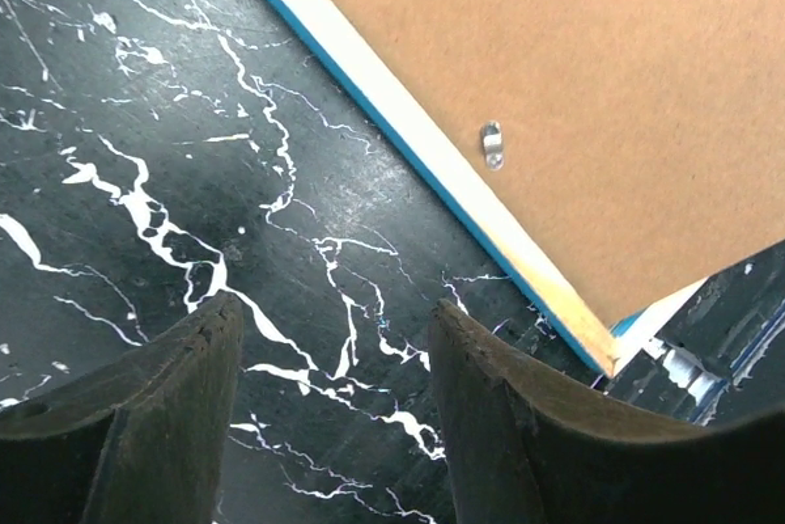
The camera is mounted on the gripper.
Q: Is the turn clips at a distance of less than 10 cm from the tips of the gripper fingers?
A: No.
